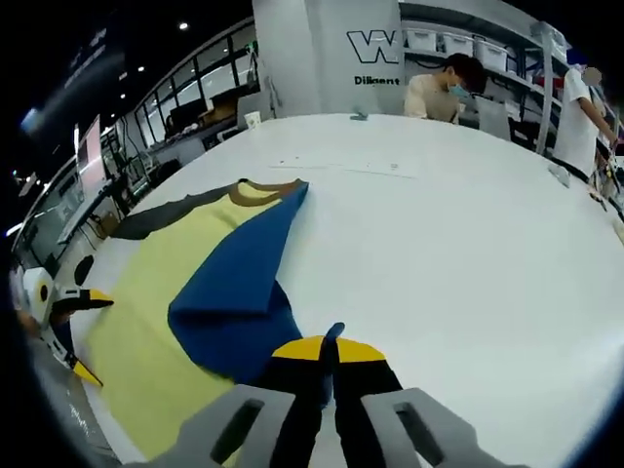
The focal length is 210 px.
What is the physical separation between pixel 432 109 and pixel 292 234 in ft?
3.624

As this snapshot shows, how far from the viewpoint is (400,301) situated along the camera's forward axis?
162 mm

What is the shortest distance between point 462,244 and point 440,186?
130mm

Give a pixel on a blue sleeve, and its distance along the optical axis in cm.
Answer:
(244, 283), 16.8 cm

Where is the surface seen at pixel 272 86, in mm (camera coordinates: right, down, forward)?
(-607, -1913, 1906)

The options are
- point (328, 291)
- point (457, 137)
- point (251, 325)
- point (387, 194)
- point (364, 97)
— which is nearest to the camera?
point (251, 325)

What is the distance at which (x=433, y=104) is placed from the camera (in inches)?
31.26

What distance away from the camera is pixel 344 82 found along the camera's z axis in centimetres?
191.6

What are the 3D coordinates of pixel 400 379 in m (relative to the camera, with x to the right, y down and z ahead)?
(0.055, 0.096, 0.116)

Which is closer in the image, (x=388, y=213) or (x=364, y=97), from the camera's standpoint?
(x=388, y=213)

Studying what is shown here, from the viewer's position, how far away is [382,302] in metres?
0.164

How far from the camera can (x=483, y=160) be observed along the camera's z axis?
360 millimetres

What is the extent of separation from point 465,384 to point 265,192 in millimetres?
345

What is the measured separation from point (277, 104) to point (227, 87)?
5.656 feet

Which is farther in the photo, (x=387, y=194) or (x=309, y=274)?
(x=387, y=194)

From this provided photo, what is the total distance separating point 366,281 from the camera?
7.17 inches

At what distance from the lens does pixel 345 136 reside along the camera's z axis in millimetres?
504

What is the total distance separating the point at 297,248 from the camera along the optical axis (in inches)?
8.75
